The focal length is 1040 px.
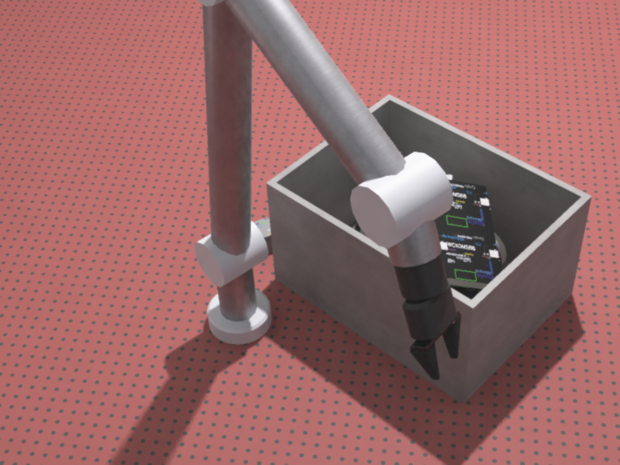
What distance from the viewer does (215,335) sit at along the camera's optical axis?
169.7 cm

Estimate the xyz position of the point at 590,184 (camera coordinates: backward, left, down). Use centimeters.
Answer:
(-192.9, -51.8, -9.0)

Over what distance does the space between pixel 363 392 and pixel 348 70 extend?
845 mm

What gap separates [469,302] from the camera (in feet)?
4.724

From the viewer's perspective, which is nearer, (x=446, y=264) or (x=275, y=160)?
(x=446, y=264)

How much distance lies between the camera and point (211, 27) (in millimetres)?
1238

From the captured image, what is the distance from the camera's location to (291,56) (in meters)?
1.157

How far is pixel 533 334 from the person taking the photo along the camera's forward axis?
1678mm

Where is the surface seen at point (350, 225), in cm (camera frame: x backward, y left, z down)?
(-187.2, -7.3, -1.3)

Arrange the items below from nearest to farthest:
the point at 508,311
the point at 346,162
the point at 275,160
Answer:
the point at 346,162 < the point at 508,311 < the point at 275,160

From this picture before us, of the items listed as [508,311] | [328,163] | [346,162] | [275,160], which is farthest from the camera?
[275,160]

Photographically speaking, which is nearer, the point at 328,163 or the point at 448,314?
the point at 448,314

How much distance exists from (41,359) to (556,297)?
2.751 feet

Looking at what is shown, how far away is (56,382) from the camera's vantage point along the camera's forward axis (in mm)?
1647

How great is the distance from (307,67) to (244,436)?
64.2cm

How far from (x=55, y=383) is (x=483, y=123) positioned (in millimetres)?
970

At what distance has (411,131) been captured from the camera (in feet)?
5.846

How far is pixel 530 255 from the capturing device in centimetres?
150.4

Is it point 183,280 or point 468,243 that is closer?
point 468,243

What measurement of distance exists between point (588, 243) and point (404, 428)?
1.681ft

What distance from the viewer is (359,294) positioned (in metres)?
1.623

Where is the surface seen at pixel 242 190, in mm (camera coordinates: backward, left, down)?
(-1462, 95, -59)

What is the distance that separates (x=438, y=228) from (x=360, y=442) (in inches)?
13.51
